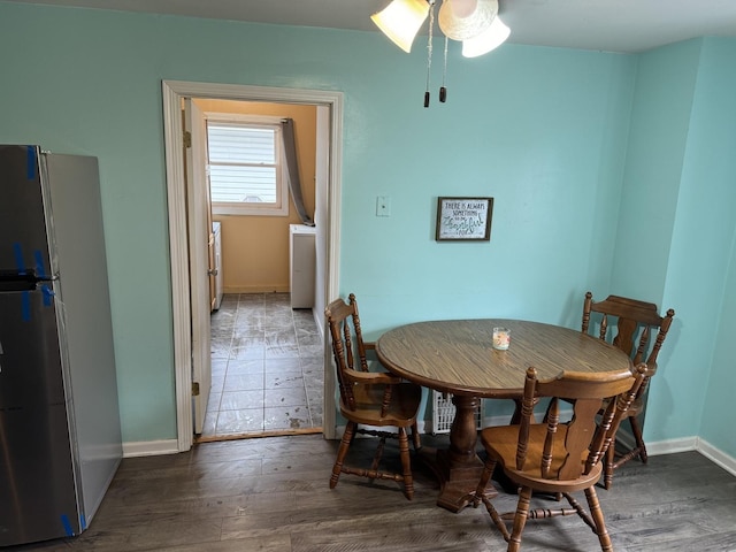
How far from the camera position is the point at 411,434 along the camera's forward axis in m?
2.76

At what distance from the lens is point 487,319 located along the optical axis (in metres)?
2.78

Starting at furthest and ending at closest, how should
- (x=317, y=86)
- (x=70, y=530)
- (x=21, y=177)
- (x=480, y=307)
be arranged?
1. (x=480, y=307)
2. (x=317, y=86)
3. (x=70, y=530)
4. (x=21, y=177)

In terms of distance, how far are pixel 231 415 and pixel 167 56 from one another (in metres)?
2.10

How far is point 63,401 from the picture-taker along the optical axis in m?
1.82

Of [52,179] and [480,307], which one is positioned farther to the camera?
[480,307]

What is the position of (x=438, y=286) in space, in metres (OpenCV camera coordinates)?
(0.41, 0.06, 2.70)

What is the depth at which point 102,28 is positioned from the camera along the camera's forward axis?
211 centimetres

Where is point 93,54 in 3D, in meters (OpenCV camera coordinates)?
(-1.27, -1.02, 2.13)

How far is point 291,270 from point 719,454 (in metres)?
4.08

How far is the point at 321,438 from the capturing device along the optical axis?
2750 millimetres

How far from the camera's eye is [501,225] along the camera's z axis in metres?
2.69

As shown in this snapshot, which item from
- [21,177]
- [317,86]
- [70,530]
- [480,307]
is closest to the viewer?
[21,177]

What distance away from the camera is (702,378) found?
2.68 metres

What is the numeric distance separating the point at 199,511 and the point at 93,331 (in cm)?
96

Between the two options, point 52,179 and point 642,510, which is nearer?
point 52,179

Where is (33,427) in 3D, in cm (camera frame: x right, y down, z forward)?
(-132, 60, 181)

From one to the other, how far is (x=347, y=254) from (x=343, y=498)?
1.24 meters

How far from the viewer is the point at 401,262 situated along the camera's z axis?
2627 mm

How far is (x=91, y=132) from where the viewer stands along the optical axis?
7.16 ft

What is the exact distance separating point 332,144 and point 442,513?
6.23 feet

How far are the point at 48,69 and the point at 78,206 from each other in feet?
2.28

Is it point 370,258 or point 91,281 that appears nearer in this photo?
point 91,281
